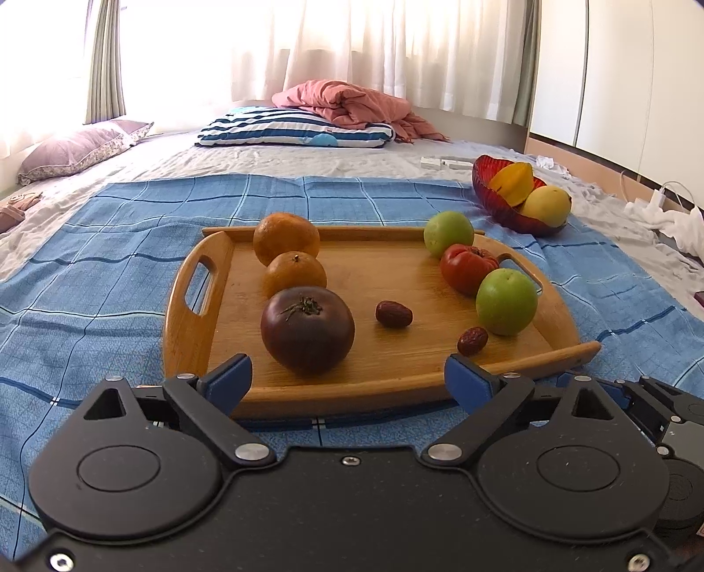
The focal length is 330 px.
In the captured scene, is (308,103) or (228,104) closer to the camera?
(308,103)

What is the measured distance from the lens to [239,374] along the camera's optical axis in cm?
12.1

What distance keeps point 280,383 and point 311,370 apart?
24 millimetres

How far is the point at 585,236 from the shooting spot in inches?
20.00

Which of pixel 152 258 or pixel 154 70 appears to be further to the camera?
pixel 154 70

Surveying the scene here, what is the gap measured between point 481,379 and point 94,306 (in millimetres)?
339

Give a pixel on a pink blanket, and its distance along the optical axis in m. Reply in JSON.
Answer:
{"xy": [348, 104], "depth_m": 1.015}

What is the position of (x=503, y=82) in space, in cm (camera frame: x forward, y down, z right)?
(147.6, -110.4, 86.3)

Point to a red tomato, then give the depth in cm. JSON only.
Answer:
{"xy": [467, 269], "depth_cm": 30.4}

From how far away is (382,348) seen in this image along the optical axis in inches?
9.91

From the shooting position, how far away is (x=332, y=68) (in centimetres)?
138.0

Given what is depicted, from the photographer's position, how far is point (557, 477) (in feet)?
0.15

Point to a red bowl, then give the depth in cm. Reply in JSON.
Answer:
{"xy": [497, 203], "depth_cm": 51.3}

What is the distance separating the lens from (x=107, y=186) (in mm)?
509

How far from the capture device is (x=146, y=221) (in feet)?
1.32

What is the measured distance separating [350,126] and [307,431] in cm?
104.2

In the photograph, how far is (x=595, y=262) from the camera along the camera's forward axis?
43.1 centimetres

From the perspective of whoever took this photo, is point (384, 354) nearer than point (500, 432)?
No

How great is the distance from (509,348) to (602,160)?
1.33 m

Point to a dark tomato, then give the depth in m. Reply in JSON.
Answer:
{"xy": [307, 328], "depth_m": 0.204}

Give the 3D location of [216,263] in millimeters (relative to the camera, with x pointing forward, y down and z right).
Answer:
(311, -14, -135)

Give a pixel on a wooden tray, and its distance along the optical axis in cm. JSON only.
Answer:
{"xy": [396, 383], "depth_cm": 19.7}
